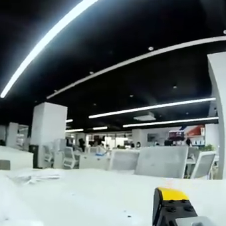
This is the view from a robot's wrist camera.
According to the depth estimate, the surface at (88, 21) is 1.9 metres from the camera.
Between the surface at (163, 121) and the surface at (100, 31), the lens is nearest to the surface at (100, 31).
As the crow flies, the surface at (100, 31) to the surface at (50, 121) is 3.8 metres.
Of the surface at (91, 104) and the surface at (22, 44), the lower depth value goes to the surface at (22, 44).
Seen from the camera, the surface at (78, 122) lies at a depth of 5.3 metres.
